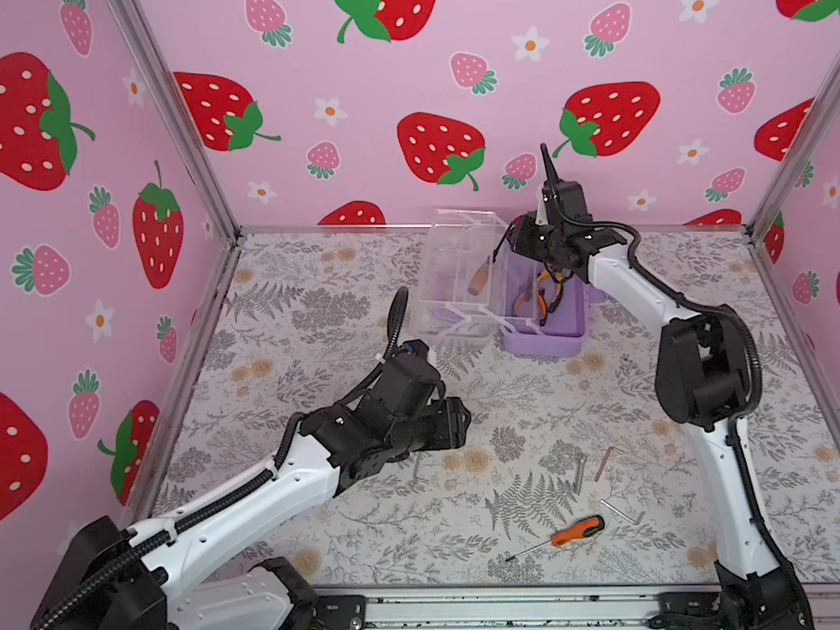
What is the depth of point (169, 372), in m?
1.044
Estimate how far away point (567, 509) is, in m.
0.859
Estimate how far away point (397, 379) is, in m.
0.621
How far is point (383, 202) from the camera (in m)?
1.234
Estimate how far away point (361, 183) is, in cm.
119.1
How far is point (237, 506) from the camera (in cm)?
48.1
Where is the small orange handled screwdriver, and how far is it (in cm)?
(596, 523), 82.5 cm
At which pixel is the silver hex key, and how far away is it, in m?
(610, 506), 0.857 m
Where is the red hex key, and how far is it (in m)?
(599, 472), 0.894 m
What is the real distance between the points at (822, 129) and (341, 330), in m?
0.990
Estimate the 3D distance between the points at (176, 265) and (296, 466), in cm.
69.2
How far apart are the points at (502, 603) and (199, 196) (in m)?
0.961
